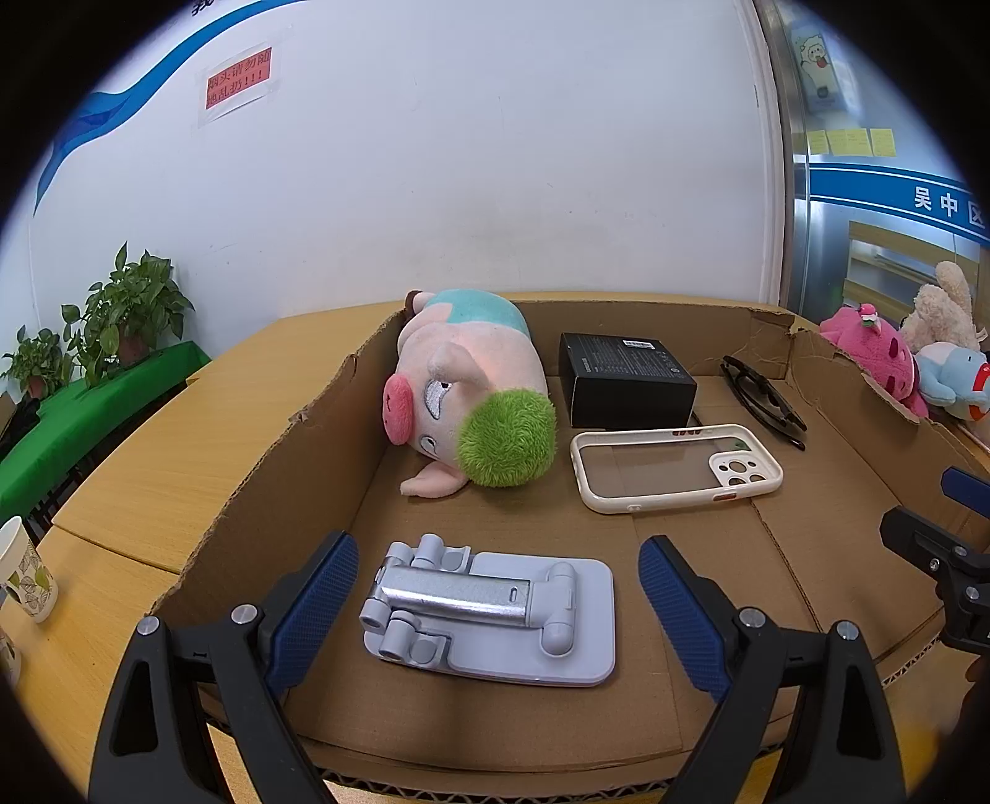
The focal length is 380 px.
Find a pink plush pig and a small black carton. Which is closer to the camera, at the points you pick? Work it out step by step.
Pink plush pig: at (465, 392), depth ≈ 19.7 cm
Small black carton: at (620, 383), depth ≈ 27.0 cm
Compare the depths: 19.7 < 27.0
Closer: pink plush pig
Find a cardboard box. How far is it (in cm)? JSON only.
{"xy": [802, 554], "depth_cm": 16.3}
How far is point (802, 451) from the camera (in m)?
0.246
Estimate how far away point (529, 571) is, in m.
0.162
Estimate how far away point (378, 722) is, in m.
0.114
